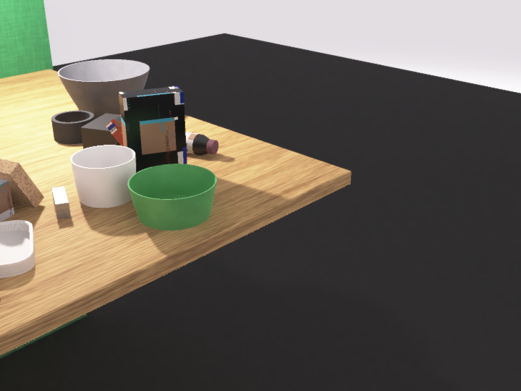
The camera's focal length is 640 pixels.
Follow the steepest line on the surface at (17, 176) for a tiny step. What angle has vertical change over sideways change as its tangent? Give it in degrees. 90
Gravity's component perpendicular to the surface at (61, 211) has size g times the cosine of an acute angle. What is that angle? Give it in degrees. 90
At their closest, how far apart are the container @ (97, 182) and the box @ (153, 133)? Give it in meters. 0.007
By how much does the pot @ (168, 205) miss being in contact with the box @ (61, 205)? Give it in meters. 0.105
